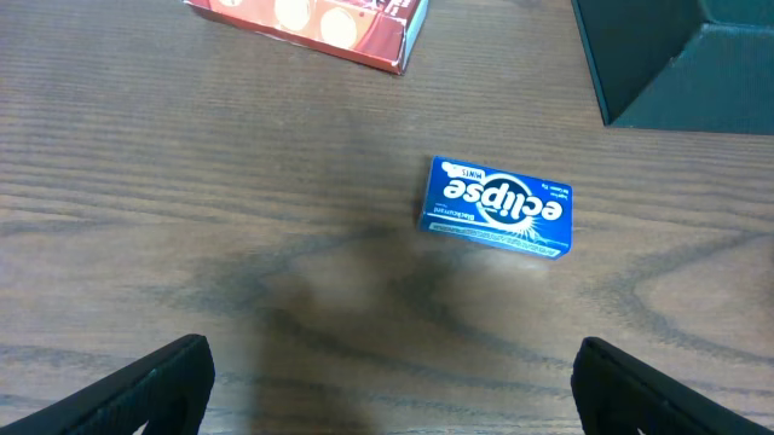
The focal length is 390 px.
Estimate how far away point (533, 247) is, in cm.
20.1
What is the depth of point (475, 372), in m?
0.19
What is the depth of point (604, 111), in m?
0.26
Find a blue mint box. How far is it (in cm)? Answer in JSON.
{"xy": [501, 209], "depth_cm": 19.8}
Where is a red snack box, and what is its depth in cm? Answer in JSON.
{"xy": [364, 30], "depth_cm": 22.7}
